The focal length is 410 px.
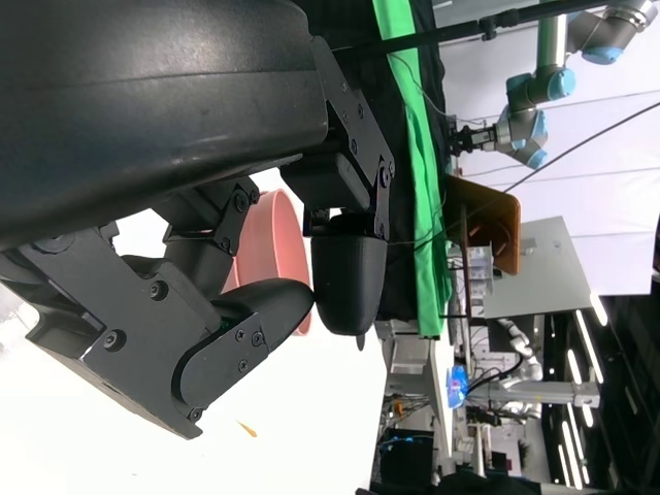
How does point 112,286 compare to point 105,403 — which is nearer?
point 112,286

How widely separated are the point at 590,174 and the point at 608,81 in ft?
1.464

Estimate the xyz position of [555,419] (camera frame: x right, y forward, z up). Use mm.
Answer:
(2423, 4467, -1897)

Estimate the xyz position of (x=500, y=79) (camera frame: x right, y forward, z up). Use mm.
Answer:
(698, 1716, 709)

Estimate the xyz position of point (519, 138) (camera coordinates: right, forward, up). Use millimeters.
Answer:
(603, 1335, 358)

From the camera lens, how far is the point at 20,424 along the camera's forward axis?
20.4 centimetres

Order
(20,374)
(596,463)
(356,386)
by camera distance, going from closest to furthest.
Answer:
1. (20,374)
2. (356,386)
3. (596,463)

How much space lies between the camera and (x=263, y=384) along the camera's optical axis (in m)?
0.430

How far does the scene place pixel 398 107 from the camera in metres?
0.987

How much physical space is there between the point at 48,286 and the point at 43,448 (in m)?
0.206

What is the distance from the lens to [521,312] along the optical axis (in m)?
1.437

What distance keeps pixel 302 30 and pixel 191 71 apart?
0.105ft

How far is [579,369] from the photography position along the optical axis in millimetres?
4362

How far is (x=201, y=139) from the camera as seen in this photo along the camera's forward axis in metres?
0.069

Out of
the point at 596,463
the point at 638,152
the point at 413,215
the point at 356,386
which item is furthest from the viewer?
the point at 596,463

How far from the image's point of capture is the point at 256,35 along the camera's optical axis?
3.06 inches

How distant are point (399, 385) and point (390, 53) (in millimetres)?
1189

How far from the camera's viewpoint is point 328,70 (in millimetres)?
110

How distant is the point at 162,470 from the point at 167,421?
0.823ft

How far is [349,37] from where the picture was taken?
0.809 meters

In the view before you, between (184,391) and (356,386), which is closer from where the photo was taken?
(184,391)

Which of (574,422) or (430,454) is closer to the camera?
(430,454)

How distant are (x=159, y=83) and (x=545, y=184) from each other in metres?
2.337
